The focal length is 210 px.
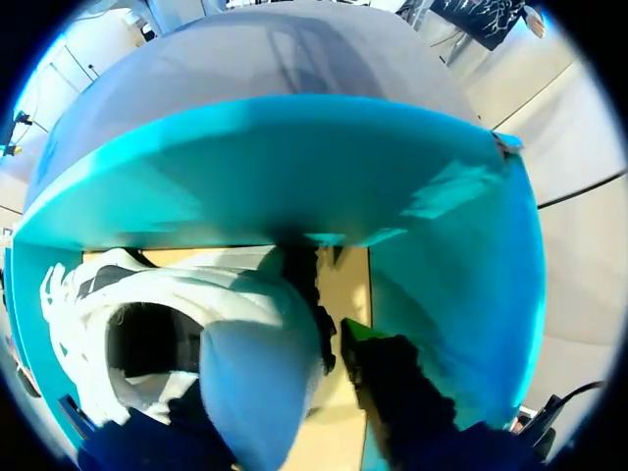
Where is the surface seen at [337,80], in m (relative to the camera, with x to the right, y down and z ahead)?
(0.030, -0.195, 0.198)

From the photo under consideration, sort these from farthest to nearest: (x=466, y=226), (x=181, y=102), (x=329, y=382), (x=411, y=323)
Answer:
(x=181, y=102) > (x=329, y=382) > (x=411, y=323) > (x=466, y=226)

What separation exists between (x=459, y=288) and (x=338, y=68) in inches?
11.22

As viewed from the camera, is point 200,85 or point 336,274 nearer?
point 336,274

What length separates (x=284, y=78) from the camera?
0.639 feet

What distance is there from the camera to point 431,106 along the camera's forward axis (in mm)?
201

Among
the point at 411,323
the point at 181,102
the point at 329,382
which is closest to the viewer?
the point at 411,323

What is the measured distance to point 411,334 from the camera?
0.090m

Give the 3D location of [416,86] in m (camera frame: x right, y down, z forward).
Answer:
(0.148, -0.218, 0.206)

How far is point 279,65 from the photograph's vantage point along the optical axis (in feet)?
0.654

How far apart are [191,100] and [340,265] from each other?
0.266 m

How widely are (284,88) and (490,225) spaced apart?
241mm

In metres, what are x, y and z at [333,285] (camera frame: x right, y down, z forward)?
(0.016, 0.035, 0.158)

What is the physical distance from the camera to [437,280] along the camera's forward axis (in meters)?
0.072

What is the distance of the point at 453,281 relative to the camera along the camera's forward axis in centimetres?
6.1

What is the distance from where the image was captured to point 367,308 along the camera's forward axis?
0.511ft

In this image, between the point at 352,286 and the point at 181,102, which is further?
the point at 181,102

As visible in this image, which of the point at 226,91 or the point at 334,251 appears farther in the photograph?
the point at 226,91

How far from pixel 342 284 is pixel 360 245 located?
0.108 ft

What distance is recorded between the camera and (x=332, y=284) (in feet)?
0.518

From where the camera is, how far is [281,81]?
0.634ft

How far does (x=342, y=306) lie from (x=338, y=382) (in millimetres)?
69
